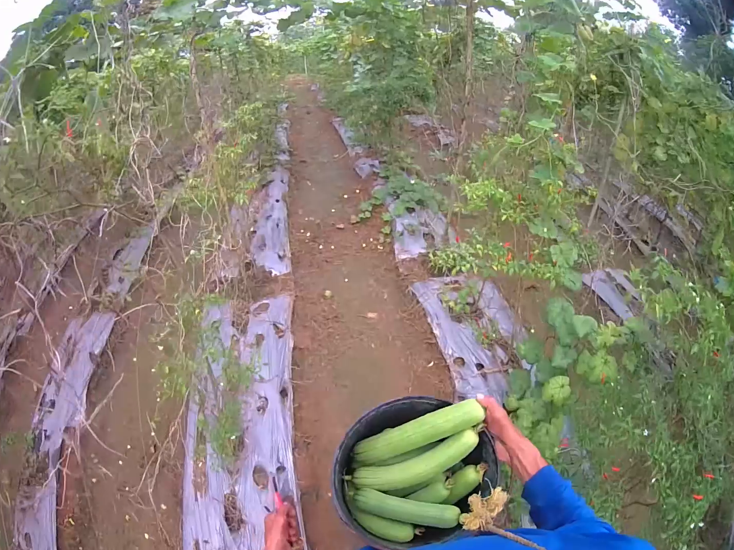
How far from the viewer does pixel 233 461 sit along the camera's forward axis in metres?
1.119

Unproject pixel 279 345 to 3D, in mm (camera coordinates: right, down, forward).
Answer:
(-485, 392, 1675)

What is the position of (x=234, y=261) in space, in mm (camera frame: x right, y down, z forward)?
(-890, -99, 1984)

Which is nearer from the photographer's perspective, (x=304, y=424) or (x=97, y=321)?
(x=304, y=424)

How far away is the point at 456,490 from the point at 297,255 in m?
2.170

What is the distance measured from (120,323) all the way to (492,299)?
8.434 feet

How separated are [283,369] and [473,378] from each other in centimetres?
99.4

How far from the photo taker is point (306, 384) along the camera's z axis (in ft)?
5.119

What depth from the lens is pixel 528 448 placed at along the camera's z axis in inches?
16.95

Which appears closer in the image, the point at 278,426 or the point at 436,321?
the point at 278,426

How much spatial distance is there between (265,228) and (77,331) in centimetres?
182.4

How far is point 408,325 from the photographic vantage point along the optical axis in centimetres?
190.3

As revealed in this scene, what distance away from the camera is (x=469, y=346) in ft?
5.324

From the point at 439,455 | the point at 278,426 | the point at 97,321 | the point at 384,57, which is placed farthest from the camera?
the point at 384,57

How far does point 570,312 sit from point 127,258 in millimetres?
3253

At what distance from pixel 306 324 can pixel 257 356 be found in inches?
15.67

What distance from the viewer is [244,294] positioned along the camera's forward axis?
186.7 centimetres

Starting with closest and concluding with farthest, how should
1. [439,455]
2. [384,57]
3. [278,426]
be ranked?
[439,455] → [278,426] → [384,57]

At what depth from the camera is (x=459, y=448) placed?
19.43 inches

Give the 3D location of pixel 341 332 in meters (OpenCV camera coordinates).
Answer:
(-0.151, 0.352, 1.893)

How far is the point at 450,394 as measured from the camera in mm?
1513

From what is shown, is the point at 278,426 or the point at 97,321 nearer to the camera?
the point at 278,426

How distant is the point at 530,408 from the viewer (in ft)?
3.391
